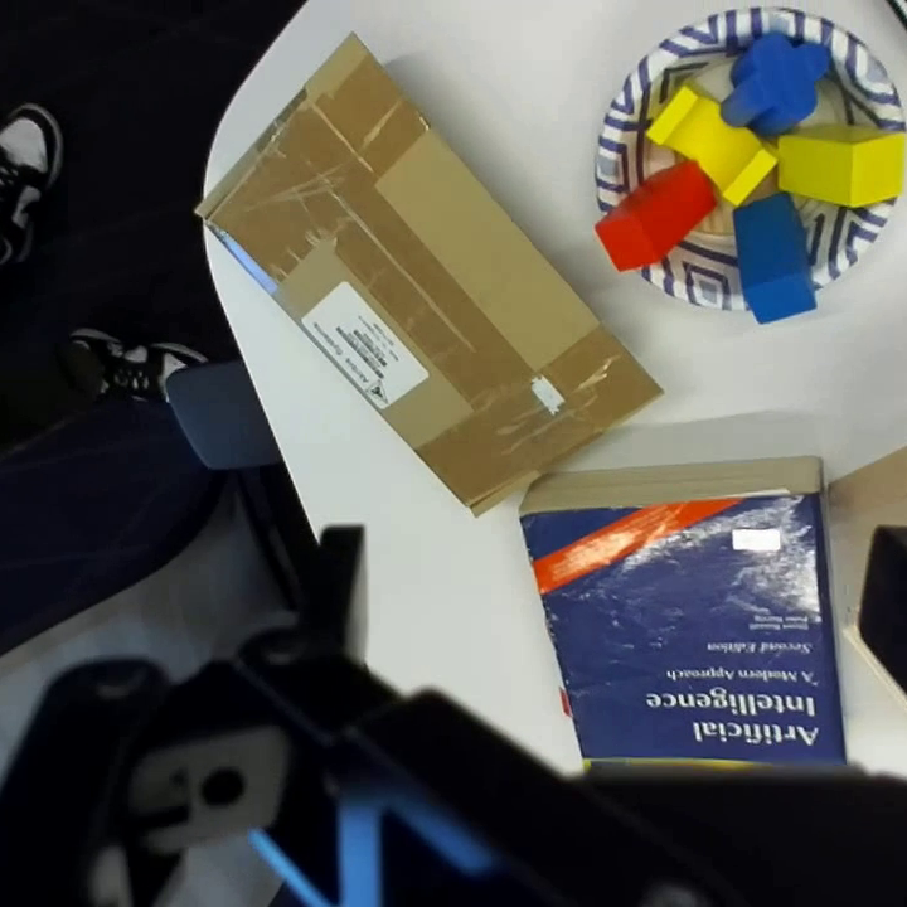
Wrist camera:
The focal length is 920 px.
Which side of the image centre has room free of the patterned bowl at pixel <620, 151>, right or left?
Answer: Left.
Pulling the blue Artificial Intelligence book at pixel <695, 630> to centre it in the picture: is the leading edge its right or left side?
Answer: Left.
